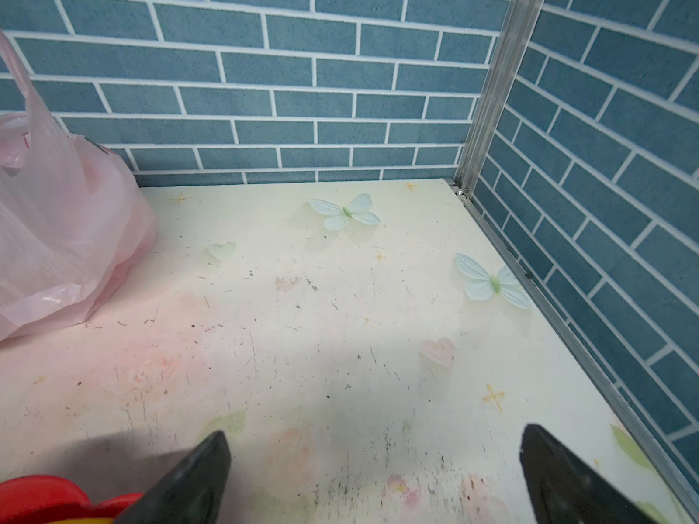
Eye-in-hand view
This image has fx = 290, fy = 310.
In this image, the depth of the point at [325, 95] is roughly 48.3 cm.
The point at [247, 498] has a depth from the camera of 22.2 cm.
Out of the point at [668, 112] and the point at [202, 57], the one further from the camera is the point at [202, 57].
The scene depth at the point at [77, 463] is 23.6 cm.
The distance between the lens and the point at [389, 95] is 49.9 cm.
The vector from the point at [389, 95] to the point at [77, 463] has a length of 55.6 cm.
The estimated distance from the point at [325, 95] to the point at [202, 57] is 17.1 cm.
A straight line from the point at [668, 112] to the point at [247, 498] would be 49.9 cm long.
